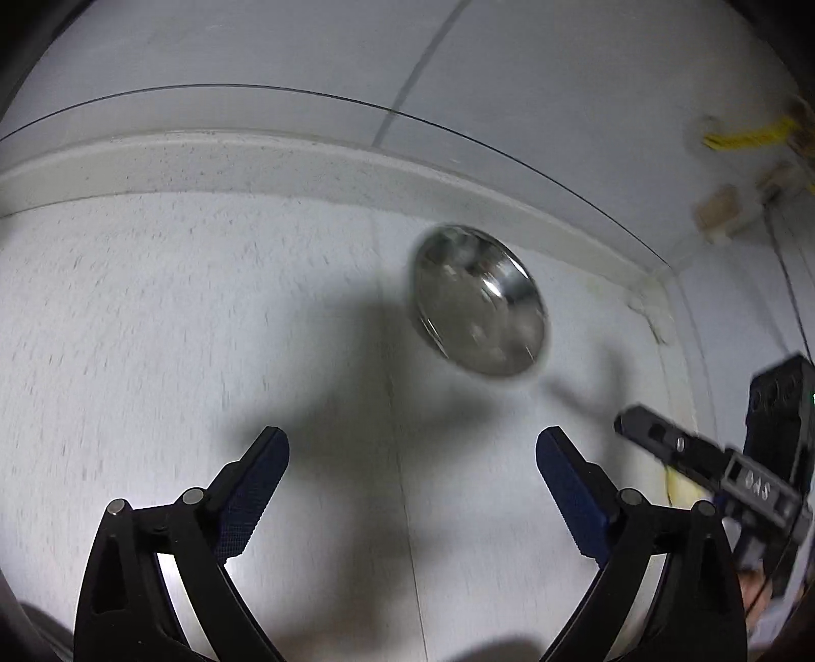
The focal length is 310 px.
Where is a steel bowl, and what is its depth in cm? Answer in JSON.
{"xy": [479, 306], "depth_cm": 24.4}
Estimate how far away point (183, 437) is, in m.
0.133
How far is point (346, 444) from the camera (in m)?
0.174
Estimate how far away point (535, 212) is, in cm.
28.8
